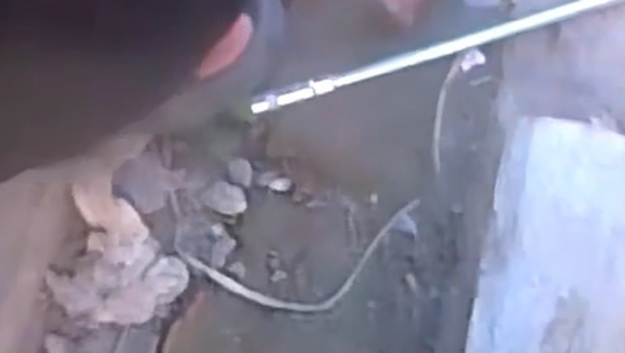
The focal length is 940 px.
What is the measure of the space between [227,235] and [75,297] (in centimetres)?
9.4

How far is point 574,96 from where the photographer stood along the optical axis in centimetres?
51.7

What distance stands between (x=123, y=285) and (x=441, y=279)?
182 millimetres

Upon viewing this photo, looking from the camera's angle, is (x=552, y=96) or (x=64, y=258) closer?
(x=552, y=96)

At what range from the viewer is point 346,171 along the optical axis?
21.41 inches

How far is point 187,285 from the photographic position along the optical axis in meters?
0.554

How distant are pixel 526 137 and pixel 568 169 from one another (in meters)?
0.027

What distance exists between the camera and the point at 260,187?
1.821ft

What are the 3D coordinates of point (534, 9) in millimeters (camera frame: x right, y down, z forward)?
(128, -96, 528)

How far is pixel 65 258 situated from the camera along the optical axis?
584mm

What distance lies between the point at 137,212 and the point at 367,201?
13.0 centimetres

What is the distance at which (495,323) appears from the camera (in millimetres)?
461

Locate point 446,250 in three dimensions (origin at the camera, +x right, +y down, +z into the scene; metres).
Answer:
(0.074, 0.041, 0.519)

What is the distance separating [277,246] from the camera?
0.546 meters

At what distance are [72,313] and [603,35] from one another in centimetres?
34.3

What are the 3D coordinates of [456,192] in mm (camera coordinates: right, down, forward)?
(80, 9, 523)

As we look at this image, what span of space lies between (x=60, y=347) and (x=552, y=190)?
0.970ft

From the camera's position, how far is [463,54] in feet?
1.744

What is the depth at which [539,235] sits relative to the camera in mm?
459

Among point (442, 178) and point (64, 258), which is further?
point (64, 258)
